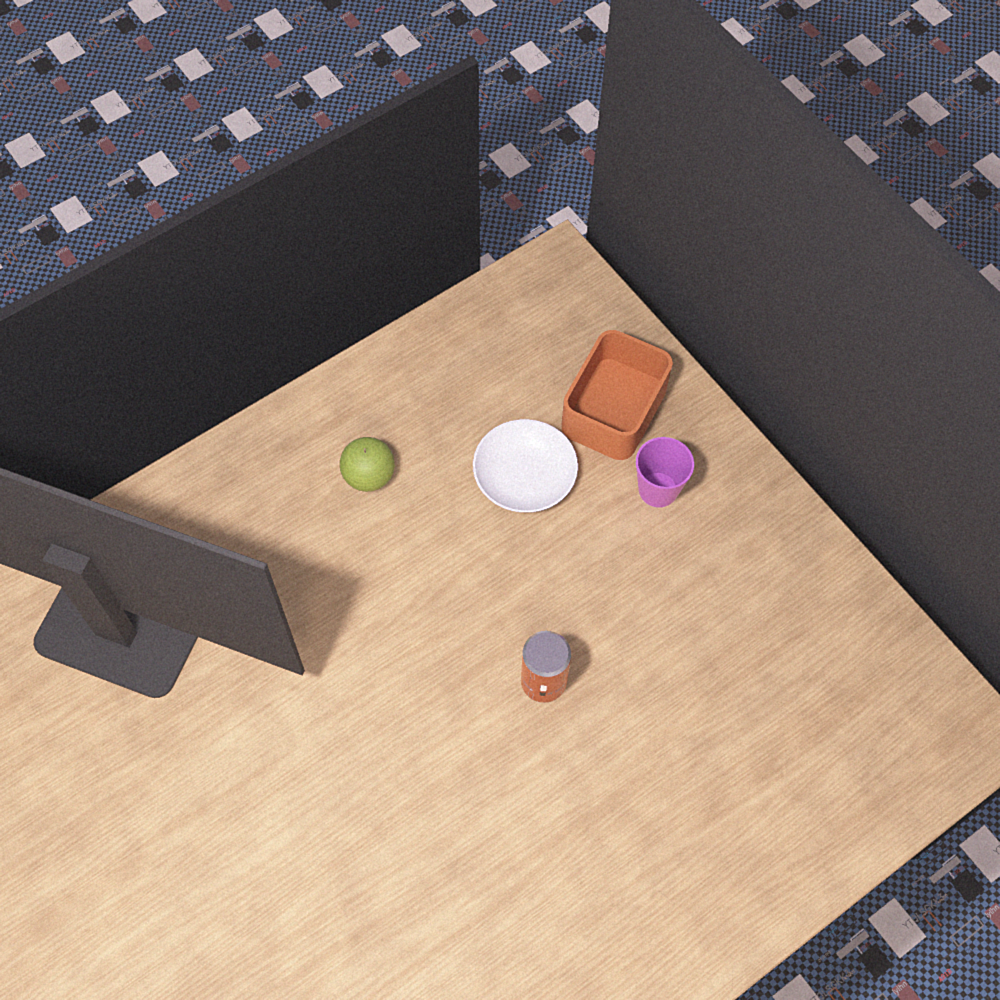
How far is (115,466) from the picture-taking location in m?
2.629

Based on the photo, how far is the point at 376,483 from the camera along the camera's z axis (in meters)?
2.102

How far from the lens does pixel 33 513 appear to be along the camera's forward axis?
1723 mm

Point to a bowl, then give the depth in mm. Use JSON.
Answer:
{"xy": [525, 465], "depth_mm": 2166}

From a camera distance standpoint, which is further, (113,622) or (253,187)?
(253,187)

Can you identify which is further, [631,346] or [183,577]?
[631,346]

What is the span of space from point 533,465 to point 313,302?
67.6cm

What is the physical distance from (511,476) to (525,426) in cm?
8.2

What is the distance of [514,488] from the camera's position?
2149 millimetres

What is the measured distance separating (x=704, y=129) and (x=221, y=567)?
3.004 ft

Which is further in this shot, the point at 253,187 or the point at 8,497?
the point at 253,187

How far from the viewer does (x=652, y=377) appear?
7.344 ft

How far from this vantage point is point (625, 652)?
2039 millimetres

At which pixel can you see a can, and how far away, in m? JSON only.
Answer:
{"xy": [545, 666], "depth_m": 1.900}

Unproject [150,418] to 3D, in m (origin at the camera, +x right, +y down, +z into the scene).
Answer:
(-0.640, -0.149, 2.578)

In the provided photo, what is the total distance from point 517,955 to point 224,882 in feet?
1.325

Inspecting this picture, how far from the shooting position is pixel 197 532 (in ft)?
6.946

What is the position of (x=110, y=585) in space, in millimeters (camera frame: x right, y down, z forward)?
(-519, 114, 1877)

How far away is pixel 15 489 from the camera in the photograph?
166.6 cm
